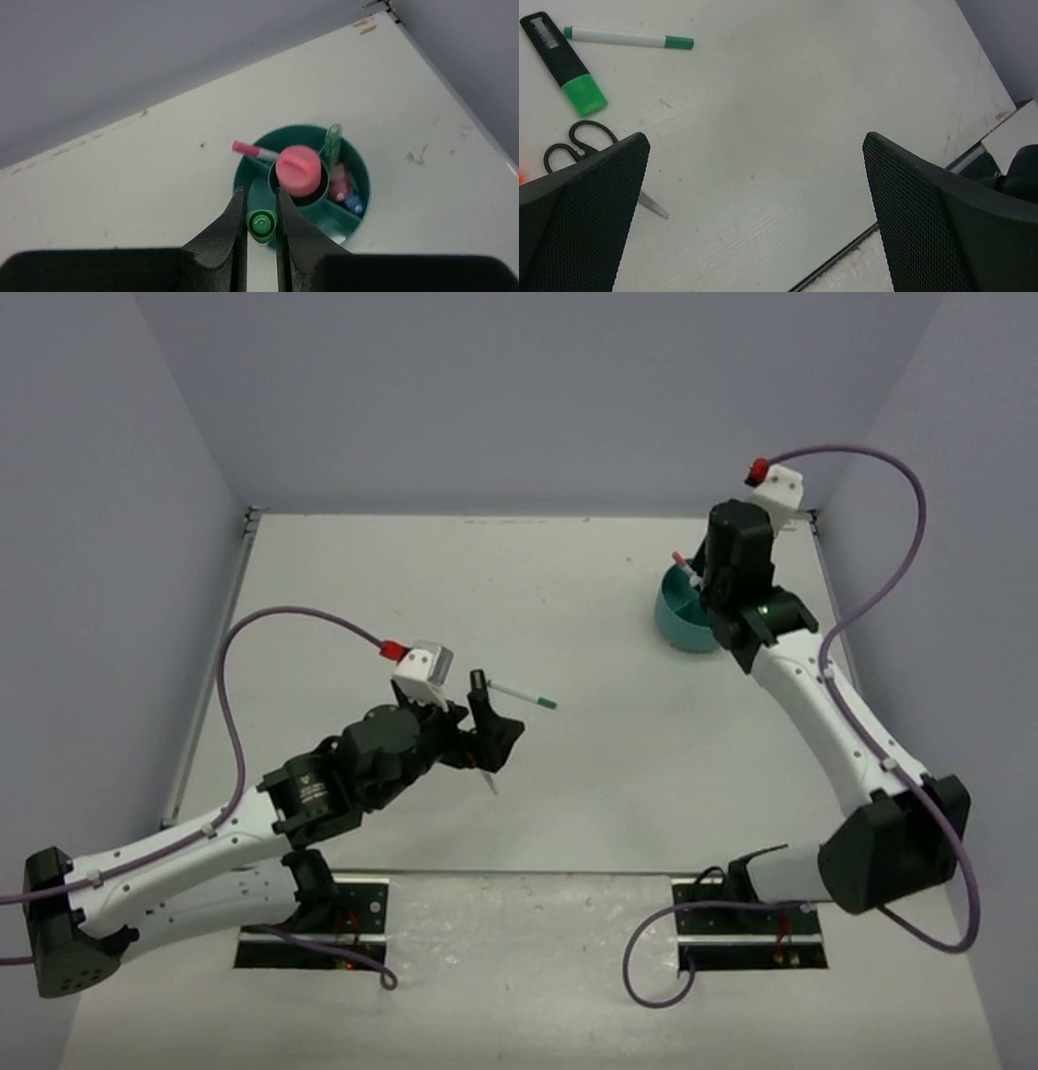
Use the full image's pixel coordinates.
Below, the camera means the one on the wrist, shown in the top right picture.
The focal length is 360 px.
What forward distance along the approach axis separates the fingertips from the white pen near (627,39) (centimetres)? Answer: Approx. 20.2 centimetres
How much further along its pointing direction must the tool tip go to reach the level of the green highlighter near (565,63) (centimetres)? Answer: Approx. 15.2 centimetres
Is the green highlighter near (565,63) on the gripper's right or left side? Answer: Left
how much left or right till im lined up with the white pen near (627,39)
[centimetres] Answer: Left 13.3 centimetres
